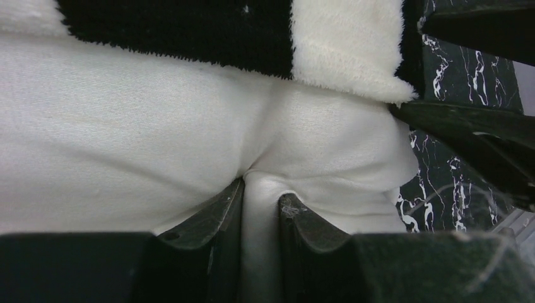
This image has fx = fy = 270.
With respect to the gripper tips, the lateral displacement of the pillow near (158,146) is 33 mm to the left.
